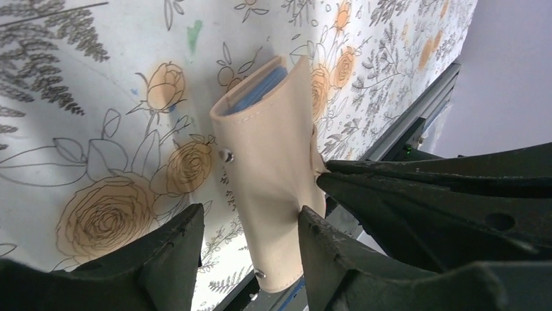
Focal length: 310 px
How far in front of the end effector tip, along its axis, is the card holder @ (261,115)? Around 1.1 cm to go.
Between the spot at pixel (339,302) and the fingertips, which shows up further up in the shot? The fingertips are further up in the shot.
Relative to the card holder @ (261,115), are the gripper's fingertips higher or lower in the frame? In the frame, the gripper's fingertips appear lower than the card holder @ (261,115).
